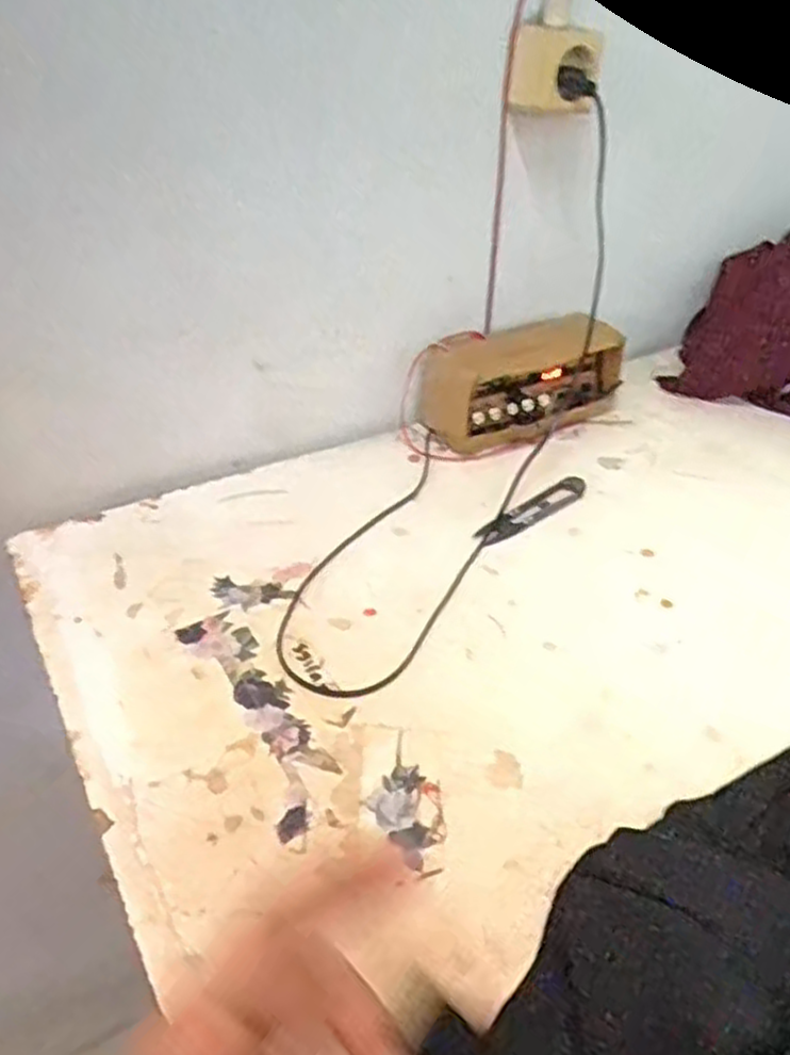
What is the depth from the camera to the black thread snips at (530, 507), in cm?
66.2
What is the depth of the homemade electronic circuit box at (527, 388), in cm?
76.5
